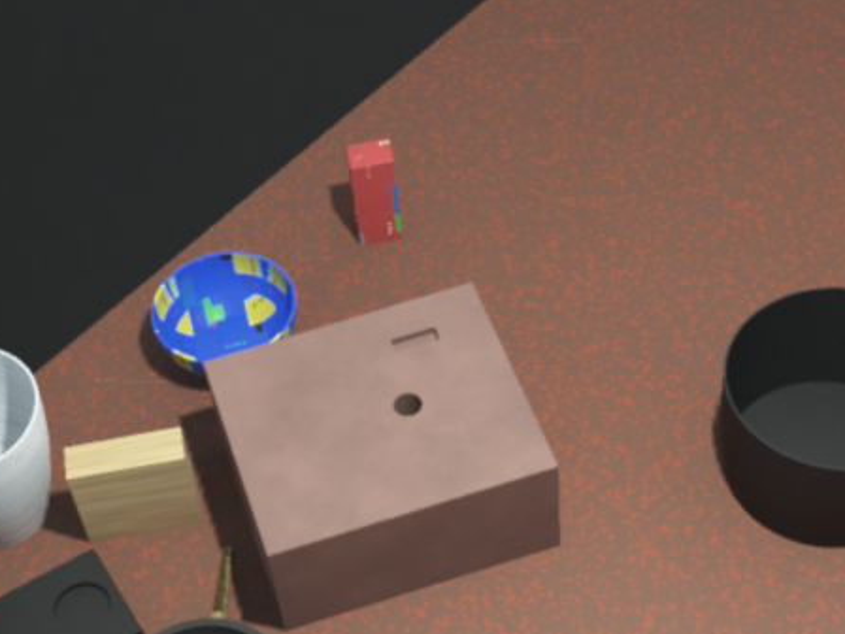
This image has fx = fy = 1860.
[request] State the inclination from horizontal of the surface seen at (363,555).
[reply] roughly 90°
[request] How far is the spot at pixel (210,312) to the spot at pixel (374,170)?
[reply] roughly 5.5 inches
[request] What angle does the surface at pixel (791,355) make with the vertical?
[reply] roughly 4°
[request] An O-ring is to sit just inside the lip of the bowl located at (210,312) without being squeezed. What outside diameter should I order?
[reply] roughly 3.4 inches
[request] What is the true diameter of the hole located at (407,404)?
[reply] roughly 0.6 inches
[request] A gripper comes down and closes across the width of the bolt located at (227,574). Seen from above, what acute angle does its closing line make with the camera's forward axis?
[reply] roughly 86°
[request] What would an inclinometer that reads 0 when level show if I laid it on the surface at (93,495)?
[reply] roughly 90°
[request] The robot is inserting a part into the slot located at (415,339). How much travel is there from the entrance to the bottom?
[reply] roughly 0.2 inches
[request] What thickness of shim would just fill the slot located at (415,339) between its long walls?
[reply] roughly 0.4 inches
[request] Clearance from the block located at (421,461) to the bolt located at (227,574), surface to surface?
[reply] roughly 0.5 inches
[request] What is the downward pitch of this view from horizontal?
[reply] roughly 49°
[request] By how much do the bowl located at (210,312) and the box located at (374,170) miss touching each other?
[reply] roughly 2.7 inches
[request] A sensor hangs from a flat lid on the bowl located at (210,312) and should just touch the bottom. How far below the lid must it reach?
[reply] roughly 1.5 inches
